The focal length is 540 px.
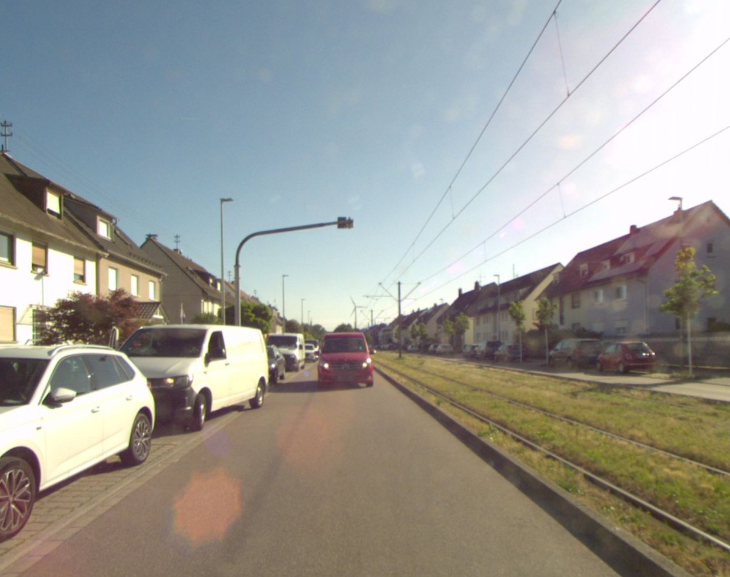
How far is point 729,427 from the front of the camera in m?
10.2

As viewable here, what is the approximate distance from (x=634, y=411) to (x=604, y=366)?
1540cm

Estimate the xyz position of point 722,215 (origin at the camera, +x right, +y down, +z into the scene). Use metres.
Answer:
(26.48, -5.23, 41.61)

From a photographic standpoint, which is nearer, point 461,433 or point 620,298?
point 461,433

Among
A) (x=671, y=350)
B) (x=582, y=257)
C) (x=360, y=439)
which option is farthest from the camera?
(x=582, y=257)

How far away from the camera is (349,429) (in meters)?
10.1

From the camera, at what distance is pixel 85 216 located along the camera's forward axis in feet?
91.4

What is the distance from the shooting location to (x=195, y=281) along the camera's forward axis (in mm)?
46087

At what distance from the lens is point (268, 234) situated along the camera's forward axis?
1825cm

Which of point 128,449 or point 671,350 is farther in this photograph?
point 671,350

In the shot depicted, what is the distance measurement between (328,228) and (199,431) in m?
10.5

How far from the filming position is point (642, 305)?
42.0 m

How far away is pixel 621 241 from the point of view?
176 ft

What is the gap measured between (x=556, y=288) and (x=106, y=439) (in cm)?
5881

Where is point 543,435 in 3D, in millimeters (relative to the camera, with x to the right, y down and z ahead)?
(3037, 2555, 9094)

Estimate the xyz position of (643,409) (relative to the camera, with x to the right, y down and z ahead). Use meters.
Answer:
(6.57, 2.91, 12.68)

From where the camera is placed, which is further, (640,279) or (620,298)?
(620,298)

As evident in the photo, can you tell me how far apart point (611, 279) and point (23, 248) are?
139ft

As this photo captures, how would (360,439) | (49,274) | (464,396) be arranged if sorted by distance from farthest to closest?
(49,274) > (464,396) > (360,439)

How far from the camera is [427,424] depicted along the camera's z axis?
1050 centimetres

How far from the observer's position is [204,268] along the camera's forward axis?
61.6m

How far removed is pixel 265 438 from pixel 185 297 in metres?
39.4

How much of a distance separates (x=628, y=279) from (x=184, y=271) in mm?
36801
